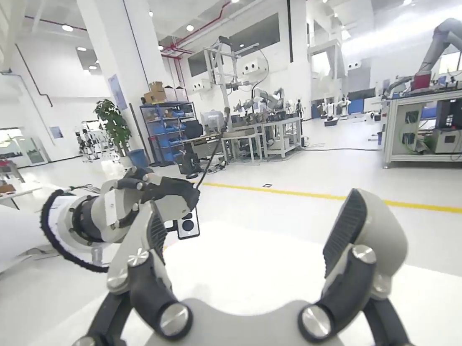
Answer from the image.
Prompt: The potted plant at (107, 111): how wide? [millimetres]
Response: From the image, the width of the potted plant at (107, 111) is estimated at 538 mm.

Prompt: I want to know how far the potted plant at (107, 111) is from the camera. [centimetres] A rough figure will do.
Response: From the viewpoint of this photo, the potted plant at (107, 111) is 473 cm away.

